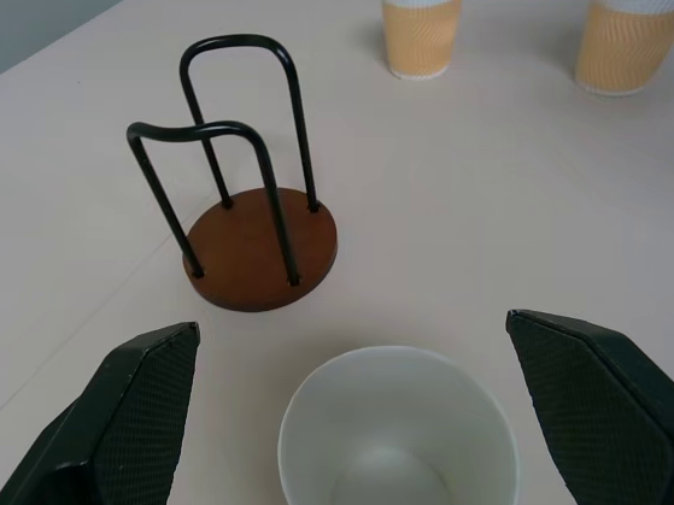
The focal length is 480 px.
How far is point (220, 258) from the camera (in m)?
0.301
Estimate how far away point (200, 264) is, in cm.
30.0
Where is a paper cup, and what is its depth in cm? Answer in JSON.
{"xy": [421, 12], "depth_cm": 35.6}
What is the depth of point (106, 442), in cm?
6.2
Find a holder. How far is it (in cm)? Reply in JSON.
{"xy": [250, 272], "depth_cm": 29.0}
